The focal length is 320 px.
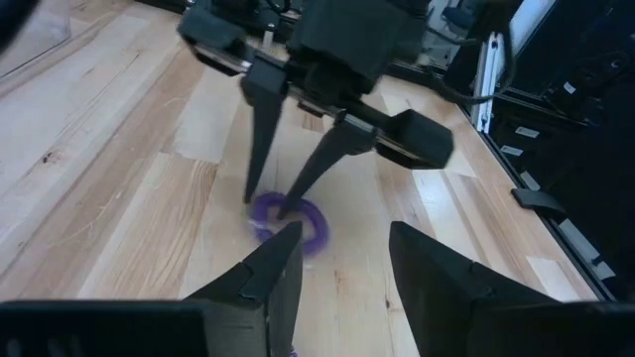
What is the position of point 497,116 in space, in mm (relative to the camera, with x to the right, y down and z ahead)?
(310, -114, 557)

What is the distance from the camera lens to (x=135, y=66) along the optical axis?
12.18 inches

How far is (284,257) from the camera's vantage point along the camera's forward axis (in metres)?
0.077

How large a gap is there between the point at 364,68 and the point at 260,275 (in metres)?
0.119

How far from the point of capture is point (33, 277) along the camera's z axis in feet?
0.492

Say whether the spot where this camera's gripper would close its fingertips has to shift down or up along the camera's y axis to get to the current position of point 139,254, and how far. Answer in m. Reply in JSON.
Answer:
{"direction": "down", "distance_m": 0.020}

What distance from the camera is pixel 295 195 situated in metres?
0.212

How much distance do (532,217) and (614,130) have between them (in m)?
2.157

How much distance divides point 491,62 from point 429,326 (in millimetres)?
493

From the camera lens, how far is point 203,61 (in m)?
0.232

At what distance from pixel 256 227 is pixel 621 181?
7.616ft

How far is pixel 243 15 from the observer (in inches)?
17.52

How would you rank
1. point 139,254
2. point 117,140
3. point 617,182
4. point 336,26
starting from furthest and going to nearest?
point 617,182
point 117,140
point 139,254
point 336,26

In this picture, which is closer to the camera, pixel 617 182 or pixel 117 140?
pixel 117 140

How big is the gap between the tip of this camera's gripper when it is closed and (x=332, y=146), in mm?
102

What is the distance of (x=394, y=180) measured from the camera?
0.298 m

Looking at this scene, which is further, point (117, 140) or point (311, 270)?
point (117, 140)

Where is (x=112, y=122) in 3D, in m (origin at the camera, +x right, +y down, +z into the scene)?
(-0.158, -0.046, 0.244)

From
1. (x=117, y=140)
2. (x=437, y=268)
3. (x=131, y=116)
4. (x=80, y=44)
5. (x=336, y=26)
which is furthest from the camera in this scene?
(x=80, y=44)

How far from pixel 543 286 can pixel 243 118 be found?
291 millimetres

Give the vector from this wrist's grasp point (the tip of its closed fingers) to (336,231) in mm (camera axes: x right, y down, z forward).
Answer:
(2, 16, 121)

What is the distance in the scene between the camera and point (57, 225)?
17.2 centimetres

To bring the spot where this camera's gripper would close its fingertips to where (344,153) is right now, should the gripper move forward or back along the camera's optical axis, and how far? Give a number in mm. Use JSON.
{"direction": "forward", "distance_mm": 94}

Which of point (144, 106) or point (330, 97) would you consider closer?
point (330, 97)

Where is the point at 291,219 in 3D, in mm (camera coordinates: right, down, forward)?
(-20, 26, 223)

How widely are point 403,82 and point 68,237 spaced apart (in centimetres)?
46.7

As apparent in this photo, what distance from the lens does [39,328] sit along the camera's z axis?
0.117 feet
